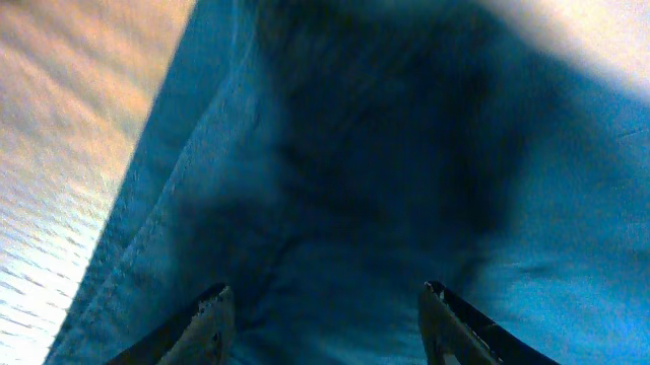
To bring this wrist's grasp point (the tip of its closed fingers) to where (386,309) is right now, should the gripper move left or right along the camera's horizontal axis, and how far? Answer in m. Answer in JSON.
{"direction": "right", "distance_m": 0.025}

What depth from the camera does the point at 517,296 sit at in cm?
15.3

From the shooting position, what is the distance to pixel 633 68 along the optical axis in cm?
17.0

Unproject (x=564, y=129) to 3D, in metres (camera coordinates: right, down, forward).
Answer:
(0.114, -0.026, 0.157)

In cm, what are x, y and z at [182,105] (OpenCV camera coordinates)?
(-4.9, -2.6, 11.2)

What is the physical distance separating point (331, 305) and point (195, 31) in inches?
4.38

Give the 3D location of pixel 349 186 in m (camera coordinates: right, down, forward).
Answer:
(0.009, 0.001, 0.131)

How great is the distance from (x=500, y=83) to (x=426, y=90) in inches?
1.52

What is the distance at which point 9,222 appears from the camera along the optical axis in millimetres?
99

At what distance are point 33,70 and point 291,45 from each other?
3.24 inches

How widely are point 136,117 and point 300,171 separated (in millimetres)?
58

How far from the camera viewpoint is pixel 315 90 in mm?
125

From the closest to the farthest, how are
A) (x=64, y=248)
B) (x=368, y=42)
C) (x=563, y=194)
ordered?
(x=64, y=248) → (x=368, y=42) → (x=563, y=194)

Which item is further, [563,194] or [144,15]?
[563,194]

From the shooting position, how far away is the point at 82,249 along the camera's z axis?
0.340 feet

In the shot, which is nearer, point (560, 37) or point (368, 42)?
point (368, 42)

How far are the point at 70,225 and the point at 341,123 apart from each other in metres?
0.098

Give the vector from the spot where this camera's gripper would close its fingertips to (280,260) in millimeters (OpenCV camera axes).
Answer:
(-16, -5, 27)

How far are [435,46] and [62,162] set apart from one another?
14.4cm

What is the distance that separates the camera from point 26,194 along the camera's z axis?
0.100 meters

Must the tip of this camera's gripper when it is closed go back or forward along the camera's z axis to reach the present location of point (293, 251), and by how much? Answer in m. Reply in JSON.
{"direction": "forward", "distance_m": 0.029}

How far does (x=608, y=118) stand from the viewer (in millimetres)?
163

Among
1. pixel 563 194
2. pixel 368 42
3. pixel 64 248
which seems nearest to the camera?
pixel 64 248

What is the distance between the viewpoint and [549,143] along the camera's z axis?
15.6cm

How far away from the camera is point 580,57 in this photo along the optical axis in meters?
0.161

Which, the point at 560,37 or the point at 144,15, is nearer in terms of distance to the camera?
the point at 144,15

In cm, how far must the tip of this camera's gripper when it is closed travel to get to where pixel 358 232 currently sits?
4.2
